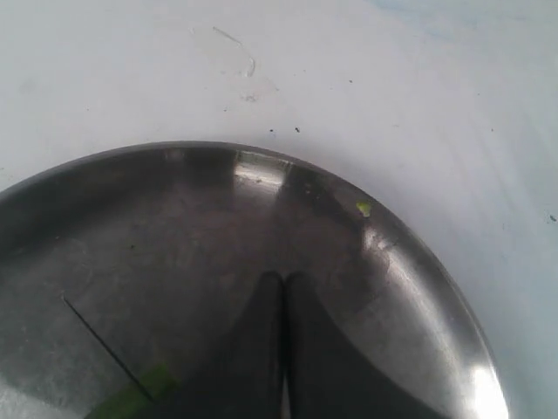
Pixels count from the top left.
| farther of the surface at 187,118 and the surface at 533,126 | the surface at 533,126 |
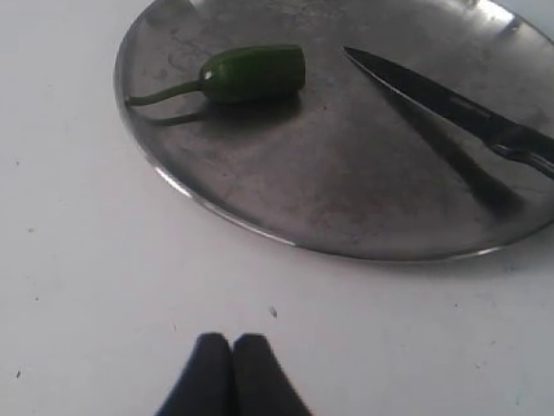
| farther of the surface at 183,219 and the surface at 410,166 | the surface at 410,166 |
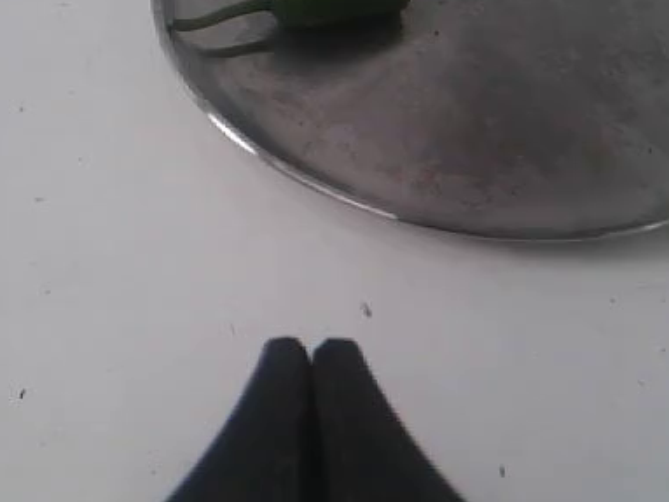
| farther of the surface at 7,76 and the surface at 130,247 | the surface at 7,76 |
